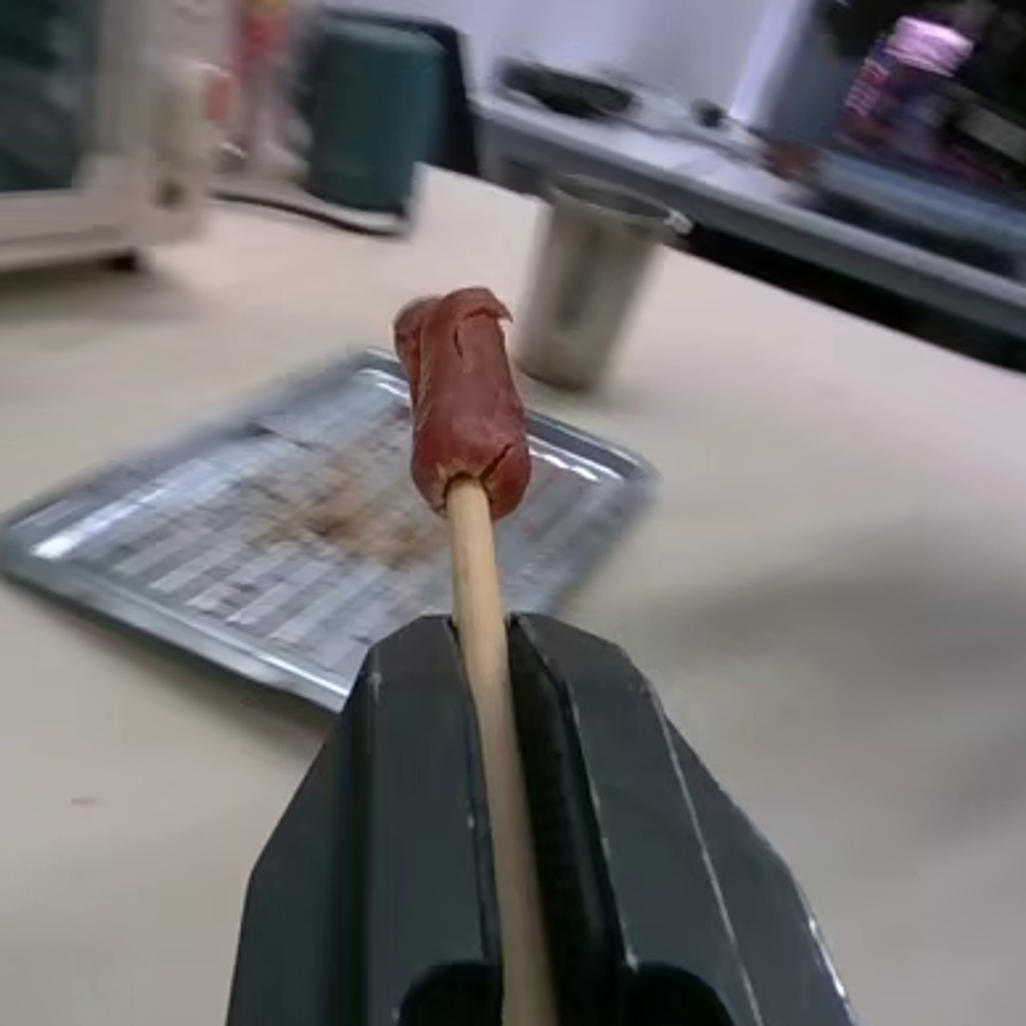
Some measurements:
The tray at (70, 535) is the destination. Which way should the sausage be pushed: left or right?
left

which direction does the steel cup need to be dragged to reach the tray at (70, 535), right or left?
left

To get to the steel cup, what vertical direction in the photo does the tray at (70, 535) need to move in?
up

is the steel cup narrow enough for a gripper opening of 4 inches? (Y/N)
Y

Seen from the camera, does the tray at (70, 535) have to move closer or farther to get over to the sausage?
closer

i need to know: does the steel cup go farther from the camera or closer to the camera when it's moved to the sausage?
closer

